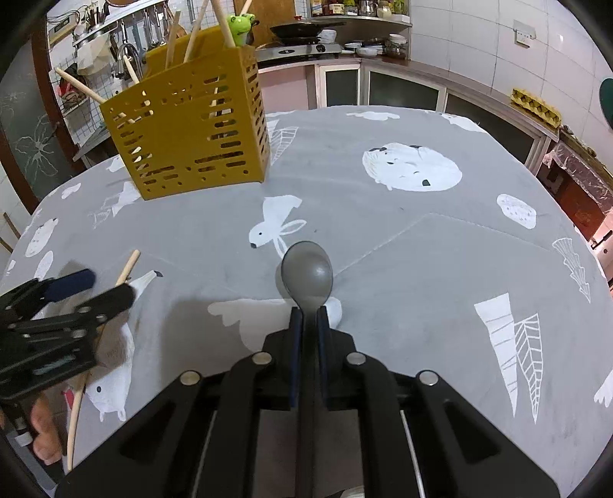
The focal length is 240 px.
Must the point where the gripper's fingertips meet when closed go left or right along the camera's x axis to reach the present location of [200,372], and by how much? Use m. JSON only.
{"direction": "left", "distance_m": 0.061}

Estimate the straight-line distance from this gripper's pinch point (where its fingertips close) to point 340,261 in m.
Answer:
0.043

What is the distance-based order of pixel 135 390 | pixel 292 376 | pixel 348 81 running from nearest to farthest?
pixel 292 376 → pixel 135 390 → pixel 348 81

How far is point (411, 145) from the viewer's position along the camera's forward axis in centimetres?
24.4

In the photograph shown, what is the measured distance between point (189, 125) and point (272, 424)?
8.90 inches

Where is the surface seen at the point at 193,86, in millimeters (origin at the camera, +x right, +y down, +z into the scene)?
(-91, -133, 139)

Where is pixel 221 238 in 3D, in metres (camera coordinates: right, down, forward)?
(-0.066, -0.010, 0.172)

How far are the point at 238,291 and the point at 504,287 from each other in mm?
186

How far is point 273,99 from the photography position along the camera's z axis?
3.268 ft

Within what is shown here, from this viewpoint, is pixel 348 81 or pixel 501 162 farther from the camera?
pixel 348 81

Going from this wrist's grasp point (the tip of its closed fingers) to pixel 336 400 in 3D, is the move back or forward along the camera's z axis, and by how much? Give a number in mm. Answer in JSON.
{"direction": "back", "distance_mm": 67}

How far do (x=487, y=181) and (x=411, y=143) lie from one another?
103 mm

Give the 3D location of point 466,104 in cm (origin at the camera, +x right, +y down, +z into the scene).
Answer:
(70.8, -65.6, 71.5)

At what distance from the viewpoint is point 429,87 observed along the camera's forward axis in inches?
31.53

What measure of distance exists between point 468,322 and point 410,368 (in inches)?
1.93

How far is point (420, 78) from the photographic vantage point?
80.2 centimetres

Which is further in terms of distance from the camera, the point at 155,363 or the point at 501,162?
the point at 501,162

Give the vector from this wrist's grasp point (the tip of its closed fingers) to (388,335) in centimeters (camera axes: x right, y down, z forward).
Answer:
(4.4, 0.9, -1.1)

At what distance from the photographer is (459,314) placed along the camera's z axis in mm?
119

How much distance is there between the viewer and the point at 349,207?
0.182 metres

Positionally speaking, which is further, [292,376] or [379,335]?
[379,335]

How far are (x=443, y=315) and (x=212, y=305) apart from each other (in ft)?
0.466

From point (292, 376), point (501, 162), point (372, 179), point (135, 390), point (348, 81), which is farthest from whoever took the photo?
point (348, 81)

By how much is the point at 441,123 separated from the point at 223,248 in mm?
367

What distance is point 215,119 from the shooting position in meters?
0.166

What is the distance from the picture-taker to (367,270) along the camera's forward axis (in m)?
0.145

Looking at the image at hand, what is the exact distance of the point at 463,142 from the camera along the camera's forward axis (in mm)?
258
